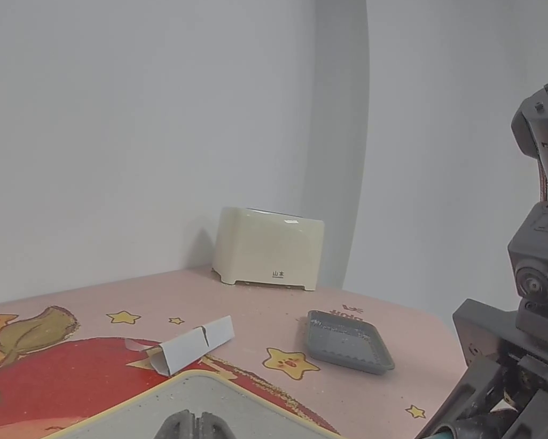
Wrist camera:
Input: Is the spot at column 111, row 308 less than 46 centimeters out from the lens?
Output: yes
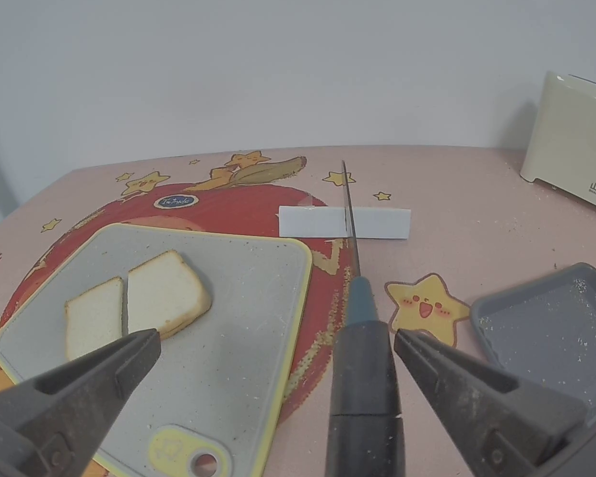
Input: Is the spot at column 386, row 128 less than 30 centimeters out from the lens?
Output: no
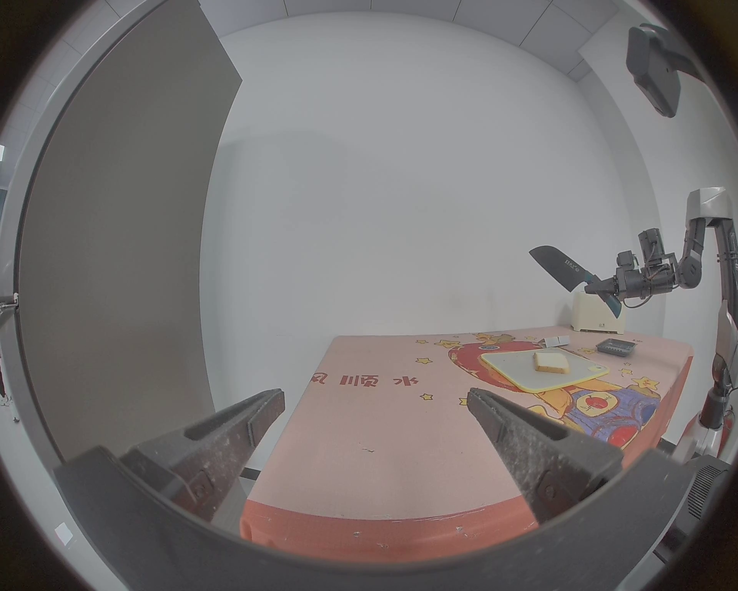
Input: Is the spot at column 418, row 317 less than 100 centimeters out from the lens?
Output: yes
